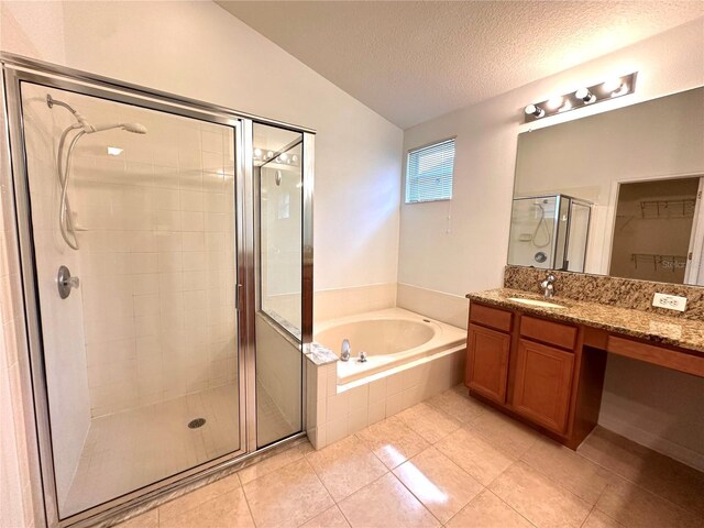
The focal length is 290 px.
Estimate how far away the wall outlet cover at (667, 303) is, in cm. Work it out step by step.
Opposite edges: (652, 298), (686, 305)
Real size ≈ 19.3 cm
Size in pixels = √((686 − 652)² + (305 − 298)²) = 35 px
Distance = focal length × real size / size in pixels = 290 × 19.3 / 35 = 159.9 cm
